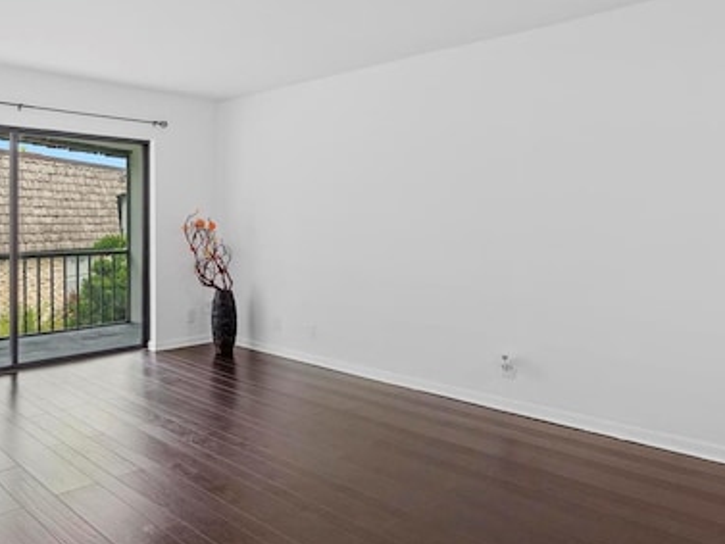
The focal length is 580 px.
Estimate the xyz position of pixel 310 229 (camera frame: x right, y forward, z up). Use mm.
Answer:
(-490, 5272, 396)

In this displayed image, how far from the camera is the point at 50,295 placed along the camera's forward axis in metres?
5.92

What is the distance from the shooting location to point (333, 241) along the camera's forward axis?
510 cm

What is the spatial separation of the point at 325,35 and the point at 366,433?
8.51 ft

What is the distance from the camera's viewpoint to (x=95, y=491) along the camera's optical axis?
2711mm

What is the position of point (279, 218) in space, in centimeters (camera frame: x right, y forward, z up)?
(-81, 551, 53)

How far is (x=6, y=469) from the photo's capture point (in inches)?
113

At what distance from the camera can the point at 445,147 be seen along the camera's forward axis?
14.2ft

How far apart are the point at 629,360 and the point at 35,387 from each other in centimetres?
411

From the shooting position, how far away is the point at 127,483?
2.80 m

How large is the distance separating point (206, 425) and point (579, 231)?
261 centimetres

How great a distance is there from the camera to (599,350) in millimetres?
3768

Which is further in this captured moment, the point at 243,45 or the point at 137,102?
the point at 137,102

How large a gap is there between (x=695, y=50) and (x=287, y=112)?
10.7 feet

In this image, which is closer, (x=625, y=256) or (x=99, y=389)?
(x=625, y=256)

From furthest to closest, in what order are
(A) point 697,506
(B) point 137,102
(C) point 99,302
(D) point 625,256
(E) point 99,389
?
(C) point 99,302, (B) point 137,102, (E) point 99,389, (D) point 625,256, (A) point 697,506

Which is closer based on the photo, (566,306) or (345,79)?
(566,306)

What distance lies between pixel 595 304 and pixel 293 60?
2778 mm

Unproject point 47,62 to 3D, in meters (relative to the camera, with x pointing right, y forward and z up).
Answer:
(-2.49, 4.26, 1.65)

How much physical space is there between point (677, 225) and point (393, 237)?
1951 mm

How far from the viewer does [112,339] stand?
596cm

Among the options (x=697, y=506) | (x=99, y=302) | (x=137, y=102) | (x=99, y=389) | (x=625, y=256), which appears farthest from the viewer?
(x=99, y=302)

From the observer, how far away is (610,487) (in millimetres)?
3029
